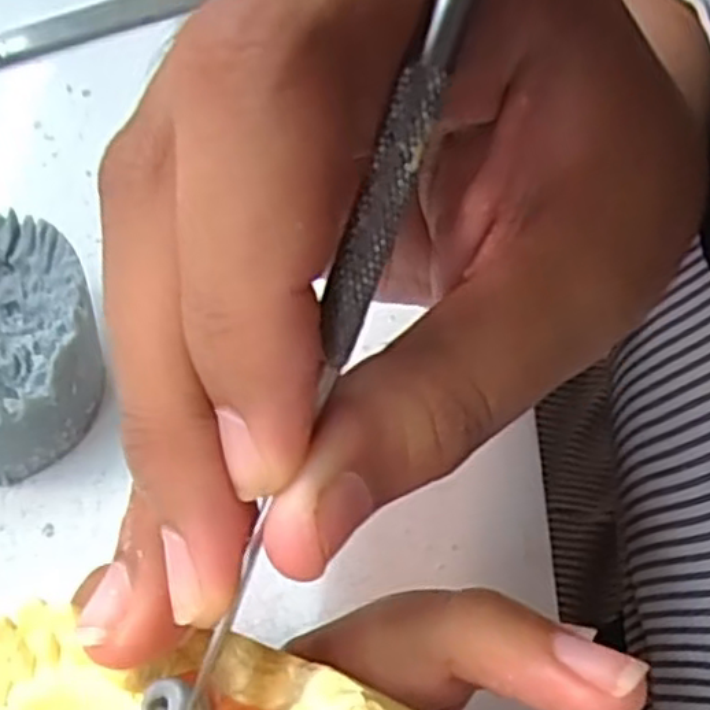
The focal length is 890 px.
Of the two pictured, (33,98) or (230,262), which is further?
(33,98)

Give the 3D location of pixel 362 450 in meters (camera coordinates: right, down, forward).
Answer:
(0.001, 0.010, 0.097)

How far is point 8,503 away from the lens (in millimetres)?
173

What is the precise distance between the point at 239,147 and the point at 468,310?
4.0cm

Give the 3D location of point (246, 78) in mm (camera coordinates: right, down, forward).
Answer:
(-10, -24, 81)

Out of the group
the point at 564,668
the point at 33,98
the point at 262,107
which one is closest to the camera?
the point at 262,107

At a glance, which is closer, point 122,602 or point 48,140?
point 122,602

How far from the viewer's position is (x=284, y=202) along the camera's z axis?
0.083 metres

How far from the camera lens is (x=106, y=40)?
265 millimetres

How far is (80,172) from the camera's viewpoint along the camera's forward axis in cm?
23.2

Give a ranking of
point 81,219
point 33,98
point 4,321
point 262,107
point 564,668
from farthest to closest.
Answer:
point 33,98 → point 81,219 → point 4,321 → point 564,668 → point 262,107

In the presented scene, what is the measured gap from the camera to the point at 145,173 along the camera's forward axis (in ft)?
0.316

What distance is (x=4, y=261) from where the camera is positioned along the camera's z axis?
0.186m

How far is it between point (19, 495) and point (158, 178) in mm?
103

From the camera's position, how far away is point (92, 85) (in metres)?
0.251

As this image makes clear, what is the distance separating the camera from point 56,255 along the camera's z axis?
7.11 inches

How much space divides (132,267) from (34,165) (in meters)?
0.154

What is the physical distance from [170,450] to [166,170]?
3.0 centimetres

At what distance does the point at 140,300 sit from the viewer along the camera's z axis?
3.78 inches

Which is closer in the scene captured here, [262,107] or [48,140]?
[262,107]

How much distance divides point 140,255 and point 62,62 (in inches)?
7.22

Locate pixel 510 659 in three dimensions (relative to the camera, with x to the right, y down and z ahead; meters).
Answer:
(0.019, 0.038, 0.109)
